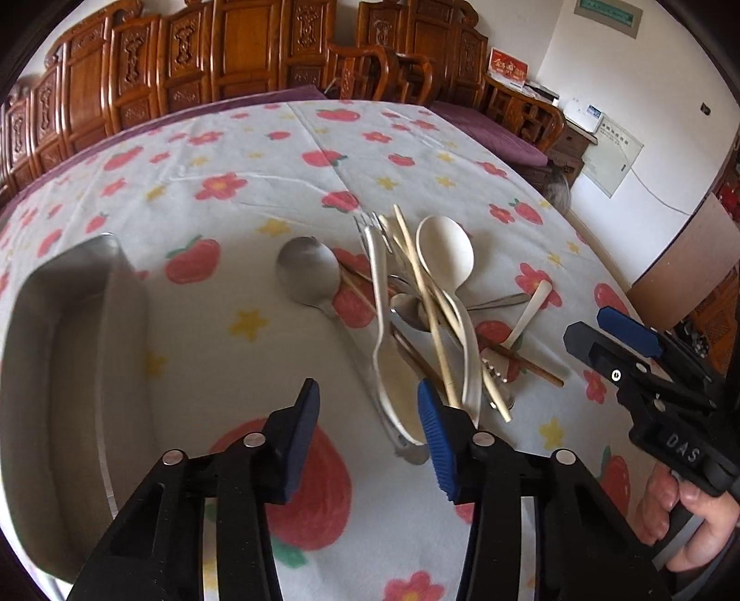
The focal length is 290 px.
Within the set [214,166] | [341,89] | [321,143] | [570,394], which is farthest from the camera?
[341,89]

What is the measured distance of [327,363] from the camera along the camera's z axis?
16.5 cm

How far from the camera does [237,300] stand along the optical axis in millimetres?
176

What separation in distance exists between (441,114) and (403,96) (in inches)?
7.43

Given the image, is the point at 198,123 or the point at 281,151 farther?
the point at 198,123

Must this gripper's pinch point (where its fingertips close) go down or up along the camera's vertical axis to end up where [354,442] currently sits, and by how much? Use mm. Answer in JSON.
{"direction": "down", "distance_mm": 34}

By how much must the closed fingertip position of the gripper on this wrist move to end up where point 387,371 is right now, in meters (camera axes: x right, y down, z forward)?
(0.010, -0.002, 0.030)

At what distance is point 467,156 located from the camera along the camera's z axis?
1.264ft

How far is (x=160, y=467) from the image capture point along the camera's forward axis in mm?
57

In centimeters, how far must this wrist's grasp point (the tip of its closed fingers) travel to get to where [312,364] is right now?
4.6

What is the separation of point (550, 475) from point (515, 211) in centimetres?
33.8

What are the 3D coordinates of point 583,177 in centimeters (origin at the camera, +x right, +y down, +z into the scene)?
(127.2, -81.6, 118.2)

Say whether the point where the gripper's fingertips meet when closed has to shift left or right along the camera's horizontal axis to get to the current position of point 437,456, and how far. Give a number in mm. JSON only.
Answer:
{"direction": "right", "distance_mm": 23}

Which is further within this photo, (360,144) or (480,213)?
(360,144)

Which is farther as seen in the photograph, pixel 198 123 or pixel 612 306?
pixel 198 123

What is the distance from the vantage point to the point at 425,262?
7.97 inches

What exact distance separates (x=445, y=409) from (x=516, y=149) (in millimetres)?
1049

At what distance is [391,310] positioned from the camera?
18.6 centimetres

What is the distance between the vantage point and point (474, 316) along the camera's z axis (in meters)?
0.203

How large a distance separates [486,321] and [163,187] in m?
0.355

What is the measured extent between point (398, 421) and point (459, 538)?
81 mm

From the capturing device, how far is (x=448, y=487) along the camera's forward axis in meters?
0.069

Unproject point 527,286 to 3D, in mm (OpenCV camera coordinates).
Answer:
(146, -26, 235)

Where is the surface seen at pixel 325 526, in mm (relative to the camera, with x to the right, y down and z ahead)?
(-22, 107, 113)

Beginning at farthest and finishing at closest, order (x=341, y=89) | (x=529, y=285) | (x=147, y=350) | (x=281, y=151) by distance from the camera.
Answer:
(x=341, y=89)
(x=281, y=151)
(x=529, y=285)
(x=147, y=350)

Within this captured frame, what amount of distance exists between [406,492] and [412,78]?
3.114 ft

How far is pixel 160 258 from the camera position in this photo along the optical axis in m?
0.183
